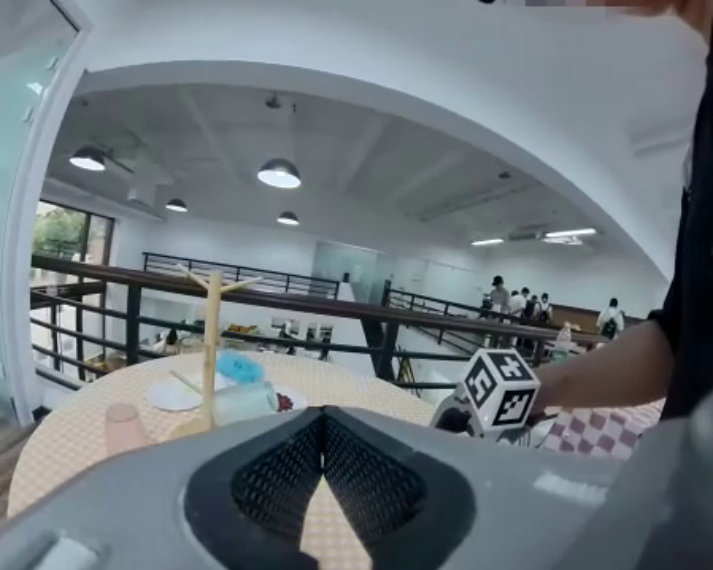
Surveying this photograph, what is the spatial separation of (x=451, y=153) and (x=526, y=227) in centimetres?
314.1

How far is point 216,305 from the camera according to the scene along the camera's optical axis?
0.34m

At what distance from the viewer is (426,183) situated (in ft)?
17.20

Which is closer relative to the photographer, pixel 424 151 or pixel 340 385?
pixel 340 385

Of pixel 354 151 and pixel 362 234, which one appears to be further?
pixel 362 234

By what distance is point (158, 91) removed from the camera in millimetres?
2242

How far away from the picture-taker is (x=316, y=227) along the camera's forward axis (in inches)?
251.09

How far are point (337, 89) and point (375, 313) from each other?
1.25 m

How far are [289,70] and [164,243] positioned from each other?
6.61 metres

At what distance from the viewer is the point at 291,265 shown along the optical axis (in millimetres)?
6498

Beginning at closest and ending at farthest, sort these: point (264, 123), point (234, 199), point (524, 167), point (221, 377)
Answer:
point (221, 377), point (524, 167), point (264, 123), point (234, 199)

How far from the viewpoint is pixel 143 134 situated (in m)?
3.07

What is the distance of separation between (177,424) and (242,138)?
4.95 metres

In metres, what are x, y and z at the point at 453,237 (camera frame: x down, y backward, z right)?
(-1.419, -7.008, 2.903)

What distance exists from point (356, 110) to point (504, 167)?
2.83 metres

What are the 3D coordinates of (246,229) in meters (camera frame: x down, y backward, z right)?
(-1.541, -6.034, -2.949)

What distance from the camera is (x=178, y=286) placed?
0.97m

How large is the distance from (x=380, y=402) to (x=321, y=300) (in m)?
0.60

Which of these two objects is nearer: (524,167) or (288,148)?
(524,167)

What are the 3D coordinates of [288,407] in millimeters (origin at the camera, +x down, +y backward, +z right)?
(320, -565, -172)

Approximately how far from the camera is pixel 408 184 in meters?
5.48

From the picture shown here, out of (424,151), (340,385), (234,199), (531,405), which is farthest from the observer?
(234,199)

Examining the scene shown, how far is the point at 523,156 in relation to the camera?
143.7cm
